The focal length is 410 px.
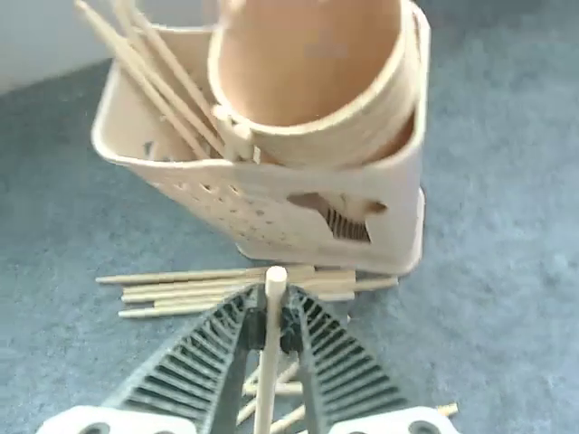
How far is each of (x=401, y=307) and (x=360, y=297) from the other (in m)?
0.03

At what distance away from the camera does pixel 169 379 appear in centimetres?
8.6

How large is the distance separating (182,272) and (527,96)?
0.31 m

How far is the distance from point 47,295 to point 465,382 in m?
0.35

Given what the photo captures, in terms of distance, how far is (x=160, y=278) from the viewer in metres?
0.34

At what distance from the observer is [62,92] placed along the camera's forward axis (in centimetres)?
45.8

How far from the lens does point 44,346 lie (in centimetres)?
34.4

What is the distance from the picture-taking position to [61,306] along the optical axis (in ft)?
1.17

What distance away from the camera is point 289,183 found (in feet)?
0.58

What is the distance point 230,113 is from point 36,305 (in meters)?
0.32

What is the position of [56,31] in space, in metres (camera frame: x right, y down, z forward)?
(-0.250, -0.191, 0.418)

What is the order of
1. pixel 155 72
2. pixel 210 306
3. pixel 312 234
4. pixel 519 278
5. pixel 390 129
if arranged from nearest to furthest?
pixel 390 129 < pixel 155 72 < pixel 312 234 < pixel 519 278 < pixel 210 306

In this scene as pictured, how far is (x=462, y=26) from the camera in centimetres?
35.0

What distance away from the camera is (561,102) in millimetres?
306

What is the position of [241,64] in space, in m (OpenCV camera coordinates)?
(-0.024, -0.063, 0.168)

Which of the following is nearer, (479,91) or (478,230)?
(478,230)

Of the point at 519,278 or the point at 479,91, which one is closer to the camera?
the point at 519,278

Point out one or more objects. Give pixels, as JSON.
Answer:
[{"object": "single held chopstick", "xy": [270, 362]}]
